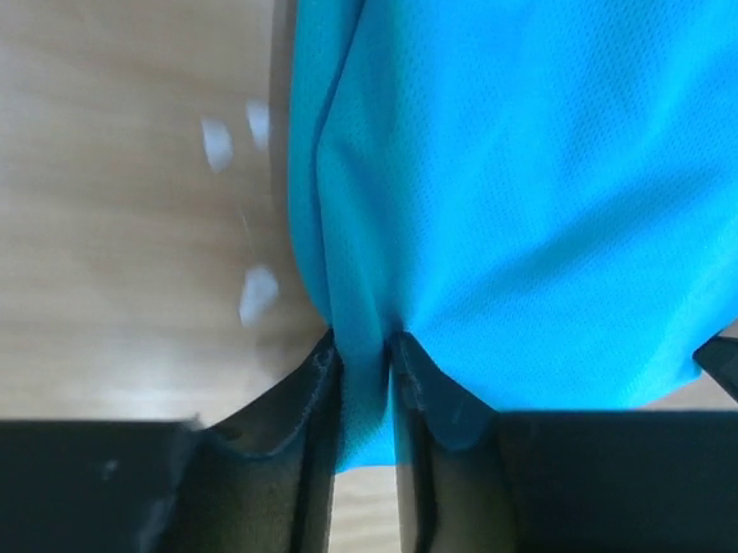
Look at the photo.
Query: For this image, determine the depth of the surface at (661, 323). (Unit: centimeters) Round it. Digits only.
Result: 19
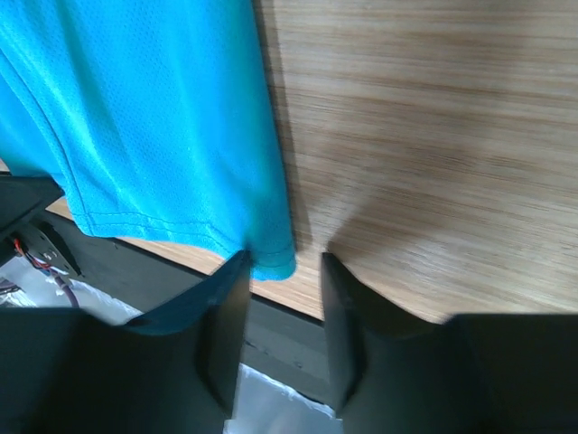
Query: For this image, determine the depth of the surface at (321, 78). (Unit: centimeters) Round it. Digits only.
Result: 10
